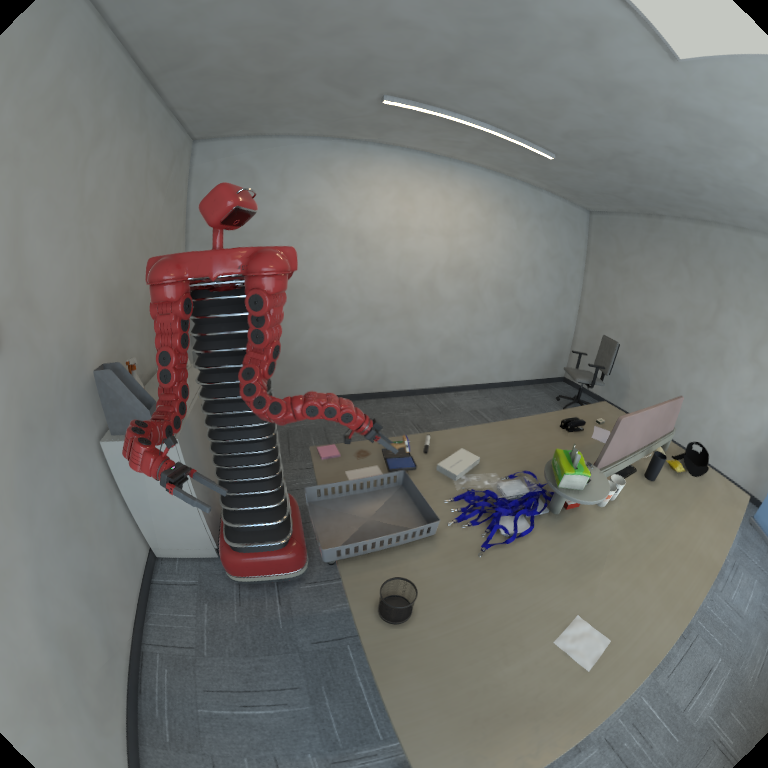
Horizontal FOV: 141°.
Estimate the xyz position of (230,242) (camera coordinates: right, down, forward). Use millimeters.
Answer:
(-1375, -1268, 2371)

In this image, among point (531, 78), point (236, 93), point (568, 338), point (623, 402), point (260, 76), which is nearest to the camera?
point (531, 78)

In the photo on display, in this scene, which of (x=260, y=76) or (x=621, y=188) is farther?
(x=621, y=188)

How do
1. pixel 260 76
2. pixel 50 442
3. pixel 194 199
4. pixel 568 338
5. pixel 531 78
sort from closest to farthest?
pixel 50 442 → pixel 531 78 → pixel 260 76 → pixel 194 199 → pixel 568 338

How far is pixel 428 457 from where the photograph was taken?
1221 millimetres

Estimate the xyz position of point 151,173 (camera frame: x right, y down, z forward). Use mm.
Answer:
(-1485, -1345, 1277)

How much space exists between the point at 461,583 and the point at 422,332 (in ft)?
9.388

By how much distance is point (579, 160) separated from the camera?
6.230 ft

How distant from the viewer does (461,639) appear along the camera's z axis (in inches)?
20.83

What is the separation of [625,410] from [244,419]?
436.5cm

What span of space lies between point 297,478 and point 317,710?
1.566 m

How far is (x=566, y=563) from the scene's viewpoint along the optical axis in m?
0.708

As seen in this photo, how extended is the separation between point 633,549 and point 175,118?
3.531m

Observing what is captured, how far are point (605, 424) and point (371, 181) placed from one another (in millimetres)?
2785

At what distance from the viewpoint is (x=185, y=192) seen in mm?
1994

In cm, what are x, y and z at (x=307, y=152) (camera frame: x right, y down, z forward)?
(-69.7, -210.9, 224.6)

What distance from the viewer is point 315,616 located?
116.7cm

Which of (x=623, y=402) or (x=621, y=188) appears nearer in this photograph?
(x=621, y=188)

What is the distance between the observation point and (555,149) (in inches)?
72.68

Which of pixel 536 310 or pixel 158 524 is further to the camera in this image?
pixel 536 310

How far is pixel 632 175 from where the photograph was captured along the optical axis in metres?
1.744

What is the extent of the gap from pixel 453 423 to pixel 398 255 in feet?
5.752

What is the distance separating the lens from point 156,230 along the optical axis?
1.560 meters
